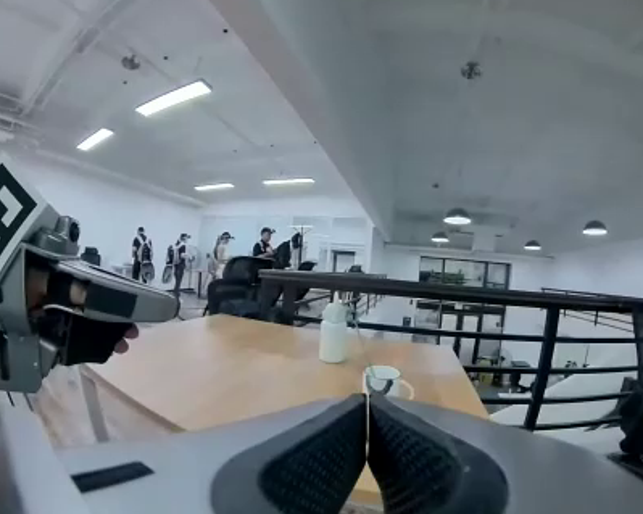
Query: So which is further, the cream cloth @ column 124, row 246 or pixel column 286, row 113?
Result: I can't find the cream cloth in this picture.
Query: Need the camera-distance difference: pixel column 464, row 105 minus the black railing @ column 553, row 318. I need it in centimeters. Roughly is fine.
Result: around 190cm
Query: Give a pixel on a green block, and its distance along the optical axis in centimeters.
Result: This photo doesn't show any green block.
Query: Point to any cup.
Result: column 382, row 384
